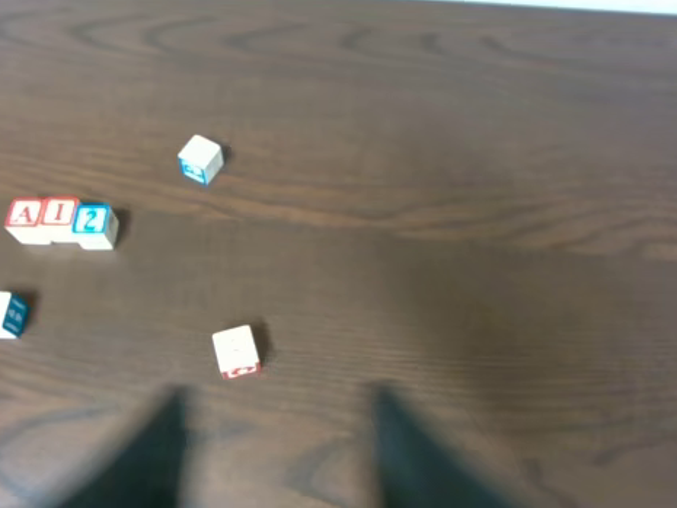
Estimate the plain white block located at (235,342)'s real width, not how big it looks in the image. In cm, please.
3.0 cm
